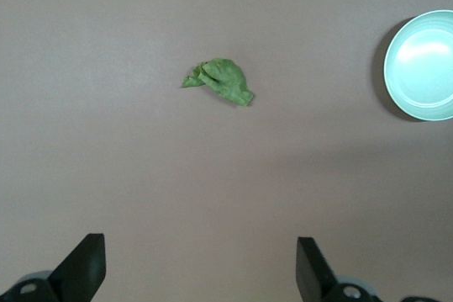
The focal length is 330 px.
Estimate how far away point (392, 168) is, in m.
0.641
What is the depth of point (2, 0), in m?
0.605
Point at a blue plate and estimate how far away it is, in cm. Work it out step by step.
Location: (436, 56)
Endpoints: (436, 11), (436, 120)
Apparent span = 120 - 11 = 109 px
Actual span ~ 19.8 cm
Distance = focal length * actual span / apparent span = 330 * 19.8 / 109 = 59.9 cm
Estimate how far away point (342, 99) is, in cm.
62.4
